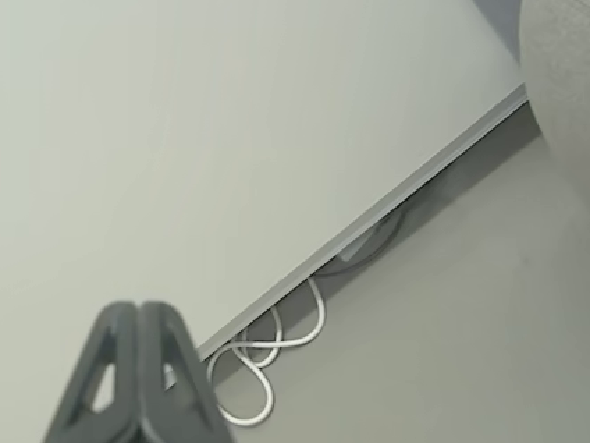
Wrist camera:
(1) What distance is pixel (x=81, y=243) from the camera at, in cm?
Solution: 72.7 cm
(2) Okay, how far behind pixel (x=118, y=204) does pixel (x=511, y=144) sit, in cm?
Solution: 13.6 cm
(3) In the actual world, pixel (x=81, y=243) is how far from pixel (x=118, y=204), in cm?
Solution: 6.4 cm
(4) how about pixel (x=349, y=153), is it farther than 140 cm from the camera
Solution: no
(5) Tell me how far into the scene pixel (x=71, y=219) sits, measured from the camera. Measure in cm.
Solution: 71.1 cm
(6) What's the depth of pixel (x=475, y=109) in this frame, in cm?
Solution: 77.7 cm
